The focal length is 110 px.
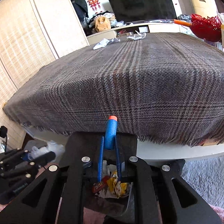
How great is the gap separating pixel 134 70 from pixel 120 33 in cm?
162.4

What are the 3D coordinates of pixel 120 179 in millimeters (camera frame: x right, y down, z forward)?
(7, 47, 64)

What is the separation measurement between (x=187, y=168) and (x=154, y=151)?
17.9 cm

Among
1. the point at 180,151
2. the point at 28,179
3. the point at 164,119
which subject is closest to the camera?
the point at 28,179

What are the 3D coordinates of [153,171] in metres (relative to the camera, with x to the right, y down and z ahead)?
(0.032, 0.045, 0.068)

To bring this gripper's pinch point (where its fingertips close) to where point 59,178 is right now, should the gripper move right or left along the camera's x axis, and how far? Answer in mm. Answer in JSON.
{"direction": "left", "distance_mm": 33}

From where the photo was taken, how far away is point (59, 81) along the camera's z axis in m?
0.18

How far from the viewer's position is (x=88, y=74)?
0.504ft

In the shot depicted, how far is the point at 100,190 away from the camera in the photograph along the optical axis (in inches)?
11.61

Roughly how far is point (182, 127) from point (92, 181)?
169 millimetres

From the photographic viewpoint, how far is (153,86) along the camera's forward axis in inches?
4.75

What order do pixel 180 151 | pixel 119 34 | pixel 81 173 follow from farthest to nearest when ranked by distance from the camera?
pixel 119 34
pixel 180 151
pixel 81 173

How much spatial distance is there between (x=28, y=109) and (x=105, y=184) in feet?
1.13

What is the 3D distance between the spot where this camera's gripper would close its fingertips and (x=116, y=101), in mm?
60

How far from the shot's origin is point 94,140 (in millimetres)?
256

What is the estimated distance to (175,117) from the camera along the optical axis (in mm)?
147

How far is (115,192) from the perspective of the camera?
267 millimetres

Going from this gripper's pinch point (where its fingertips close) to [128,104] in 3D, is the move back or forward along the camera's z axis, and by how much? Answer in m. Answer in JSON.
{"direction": "forward", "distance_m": 0.023}

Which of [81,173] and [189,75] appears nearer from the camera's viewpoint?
[81,173]

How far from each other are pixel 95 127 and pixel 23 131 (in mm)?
776

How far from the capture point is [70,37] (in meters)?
0.82

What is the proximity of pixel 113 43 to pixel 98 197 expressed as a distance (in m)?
0.57

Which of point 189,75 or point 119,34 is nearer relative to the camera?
point 189,75

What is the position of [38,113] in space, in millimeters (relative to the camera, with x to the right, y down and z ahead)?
(-209, 4, 248)

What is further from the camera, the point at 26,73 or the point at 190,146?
the point at 26,73

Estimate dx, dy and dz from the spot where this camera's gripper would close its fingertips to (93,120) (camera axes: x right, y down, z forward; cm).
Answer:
(-3.2, -2.2, 7.7)

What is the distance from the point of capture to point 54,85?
0.17m
